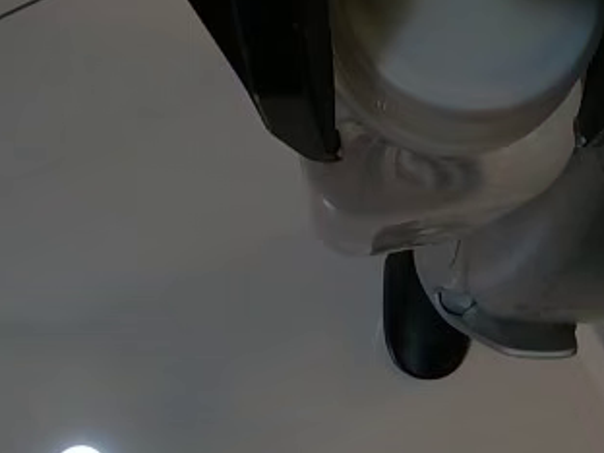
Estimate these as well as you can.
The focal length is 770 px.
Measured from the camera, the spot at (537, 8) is 8.9cm away.
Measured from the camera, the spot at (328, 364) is 60.1cm away.
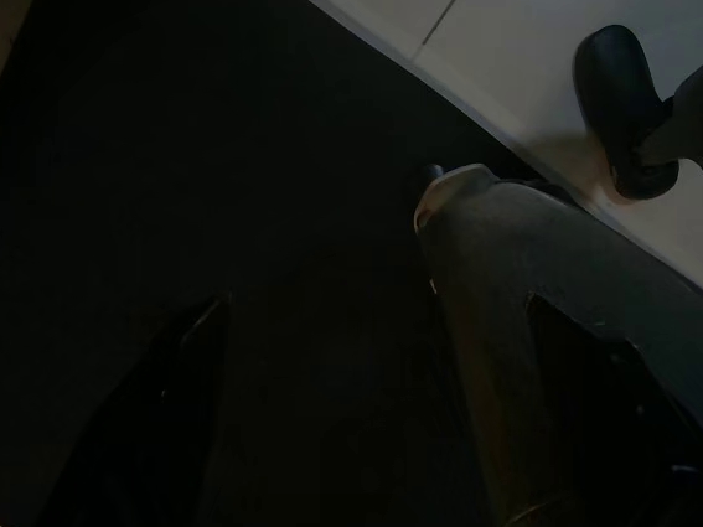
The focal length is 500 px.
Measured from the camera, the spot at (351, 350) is 61.0cm away.
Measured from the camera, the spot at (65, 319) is 61.2cm away.
